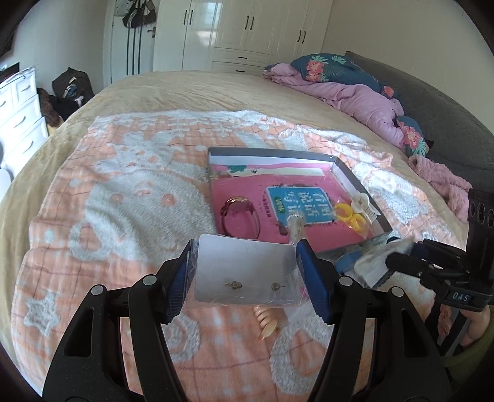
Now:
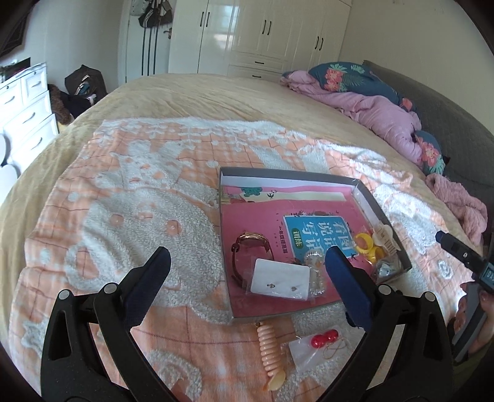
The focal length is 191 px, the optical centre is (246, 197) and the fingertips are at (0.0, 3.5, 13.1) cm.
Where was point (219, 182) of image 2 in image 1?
[208, 162]
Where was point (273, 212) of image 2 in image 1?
[257, 184]
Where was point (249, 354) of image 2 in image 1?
[242, 305]
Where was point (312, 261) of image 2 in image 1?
[293, 220]
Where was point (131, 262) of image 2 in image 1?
[133, 229]
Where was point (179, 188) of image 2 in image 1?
[172, 168]
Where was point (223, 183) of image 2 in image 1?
[211, 162]
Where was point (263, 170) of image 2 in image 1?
[247, 149]
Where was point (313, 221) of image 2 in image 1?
[294, 191]
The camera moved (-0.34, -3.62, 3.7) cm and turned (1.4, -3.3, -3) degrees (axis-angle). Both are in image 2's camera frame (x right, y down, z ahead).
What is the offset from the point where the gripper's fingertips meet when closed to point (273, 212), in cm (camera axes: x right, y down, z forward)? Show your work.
Match in image 1: (257, 184)
Lens distortion: small
With the camera's turn undone = (257, 184) rotated by (-1.4, 3.3, 3) degrees = (269, 190)
Disparity in y = 190 - 212 = -22 px
Pixels from centre = 190 - 197 = -7 px
Depth = (focal length · move down - pixels from centre · move ahead) / disparity = (191 · (-3.62) - (-7) · 3.7) / (-22) = (-691.42 - (-25.9)) / (-22) = -665.52 / (-22) = 30.3 cm
Right of the camera = (x - centre x) · depth / focal length = (273 - 246) · 30.3 / 191 = 4.3 cm
Down from the camera = (y - centre y) · depth / focal length = (212 - 197) · 30.3 / 191 = 2.4 cm
From the fingertips = (right, down, depth) - fingertips = (4.3, 2.4, 30.3) - (0.0, 3.5, 13.1) = (4.3, -1.1, 17.2) cm
Would closing now pinch that exact spot? no
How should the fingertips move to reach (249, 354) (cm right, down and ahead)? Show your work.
Match in image 1: (242, 305)
Lens distortion: too large to triangulate
Depth ≈ 14.3 cm
Right of the camera ≈ 0.2 cm
Down from the camera ≈ 15.7 cm
From the fingertips = (right, down, depth) - fingertips = (0.2, 15.7, 14.3) - (0.0, 3.5, 13.1) = (0.2, 12.2, 1.2) cm
Would closing now pinch that exact spot? no
